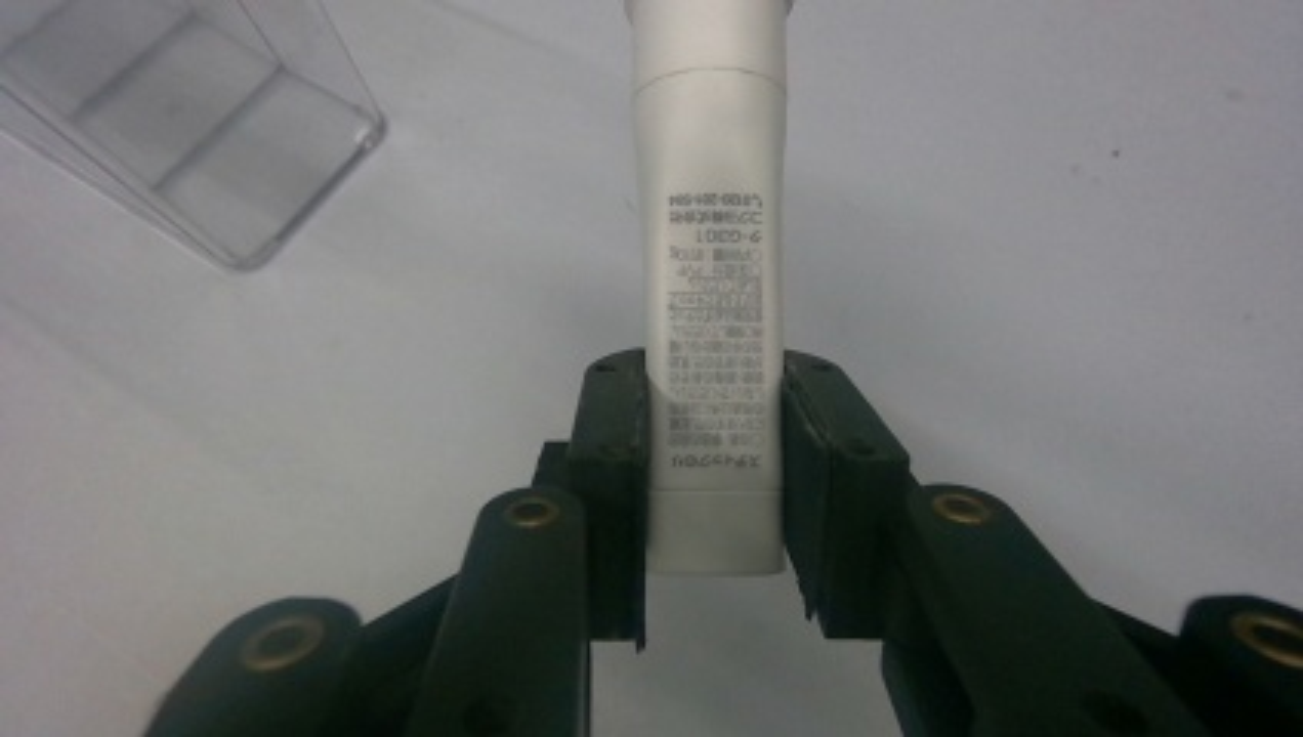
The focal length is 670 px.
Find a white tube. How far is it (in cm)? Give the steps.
Pixel: (708, 41)
Edges: (646, 287), (779, 287)
Apparent span = 779 - 646 = 133 px
Real span: about 1.5 cm
Distance from the camera = focal length * real span / apparent span = 670 * 1.5 / 133 = 7.6 cm
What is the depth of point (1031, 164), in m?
0.172
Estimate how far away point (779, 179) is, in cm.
7.9
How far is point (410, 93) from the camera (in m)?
0.191
